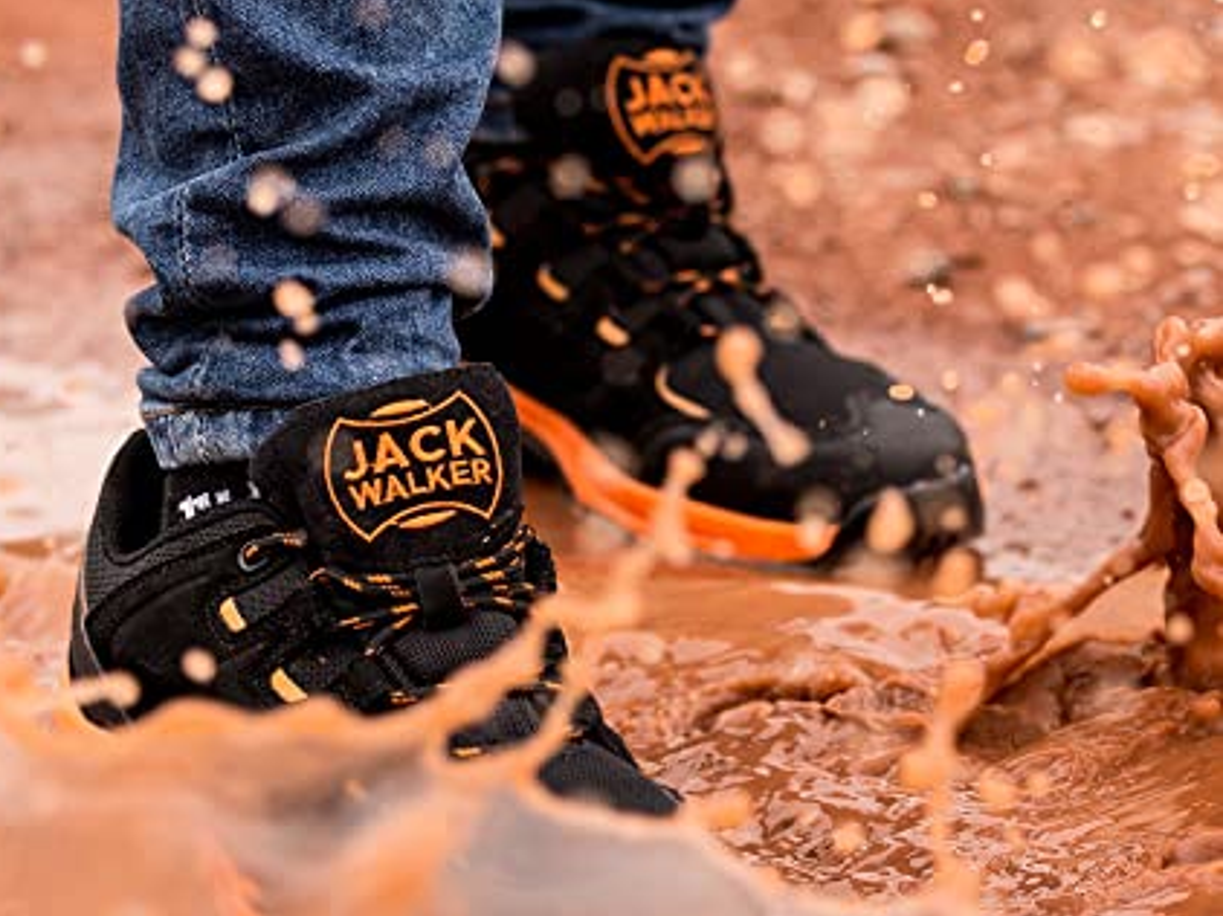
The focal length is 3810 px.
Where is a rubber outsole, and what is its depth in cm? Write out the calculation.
Position in the image: (731, 526)
Edge pixels: (528, 439), (969, 537)
Span in pixels = √((969 − 528)² + (537 − 439)²) = 452 px
Actual span ≈ 20.4 cm
Distance from the camera = focal length × actual span / span in pixels = 3810 × 20.4 / 452 = 172.0 cm
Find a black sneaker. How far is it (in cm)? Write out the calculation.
Position in the image: (343, 575)
Edge pixels: (88, 540), (546, 592)
Span in pixels = √((546 − 88)² + (592 − 540)²) = 461 px
Actual span ≈ 15.7 cm
Distance from the camera = focal length × actual span / span in pixels = 3810 × 15.7 / 461 = 129.8 cm
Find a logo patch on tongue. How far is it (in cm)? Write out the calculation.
Position in the image: (412, 468)
Edge pixels: (328, 482), (497, 453)
Span in pixels = √((497 − 328)² + (482 − 453)²) = 171 px
Actual span ≈ 5.8 cm
Distance from the camera = focal length × actual span / span in pixels = 3810 × 5.8 / 171 = 129.2 cm
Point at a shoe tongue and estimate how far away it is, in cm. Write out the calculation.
Position in the image: (398, 471)
Edge pixels: (262, 494), (517, 450)
Span in pixels = √((517 − 262)² + (494 − 450)²) = 259 px
Actual span ≈ 8.7 cm
Distance from the camera = focal length × actual span / span in pixels = 3810 × 8.7 / 259 = 128.0 cm
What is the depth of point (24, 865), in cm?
114.6
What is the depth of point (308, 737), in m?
1.154
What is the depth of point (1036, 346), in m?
2.077
